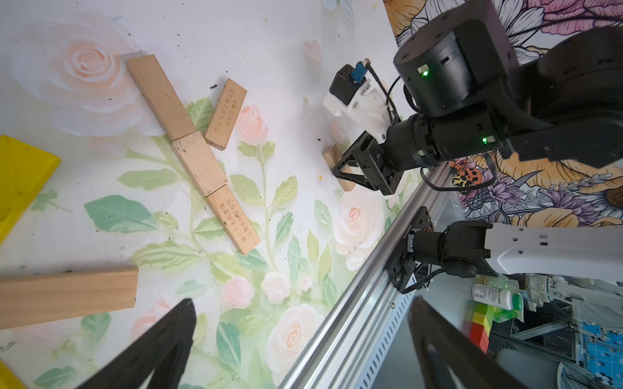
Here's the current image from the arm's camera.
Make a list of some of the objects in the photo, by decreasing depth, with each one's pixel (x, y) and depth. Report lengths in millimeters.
- colorful block stack: [482, 316]; 661 mm
- white plastic bottle: [488, 295]; 649 mm

